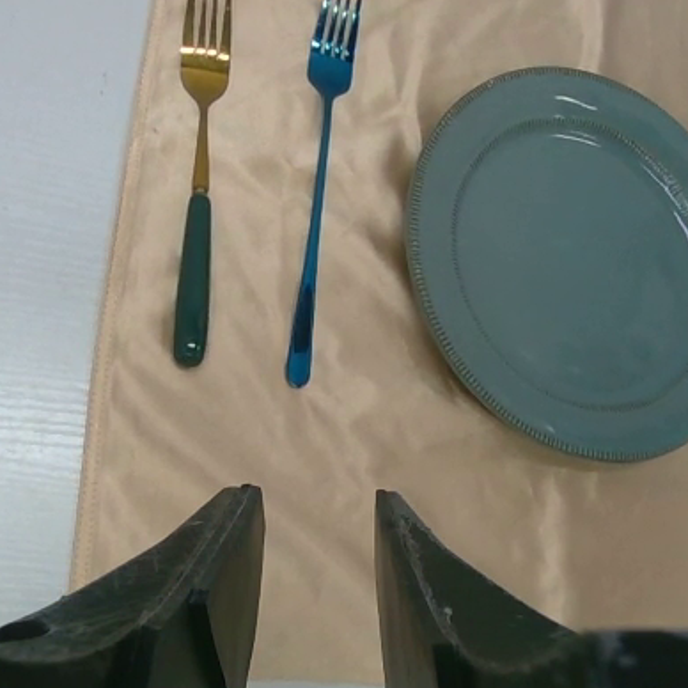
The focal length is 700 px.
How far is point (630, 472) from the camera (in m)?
0.377
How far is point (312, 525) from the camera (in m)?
0.321
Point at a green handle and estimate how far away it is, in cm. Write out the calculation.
Pixel: (192, 309)
Opposite edges: (188, 366), (198, 192)
Size in the image = √((198 - 188)² + (366 - 192)²) = 174 px
True size ≈ 8.4 cm
Depth = focal length × true size / size in the image = 700 × 8.4 / 174 = 33.8 cm
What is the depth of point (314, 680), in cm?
31.1
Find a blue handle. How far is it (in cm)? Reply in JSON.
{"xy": [298, 367], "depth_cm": 32.6}
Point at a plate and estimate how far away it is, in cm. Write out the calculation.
Pixel: (577, 247)
Opposite edges: (477, 87), (686, 441)
Size in the image = √((686 - 477)² + (441 - 87)²) = 411 px
True size ≈ 22.1 cm
Depth = focal length × true size / size in the image = 700 × 22.1 / 411 = 37.6 cm
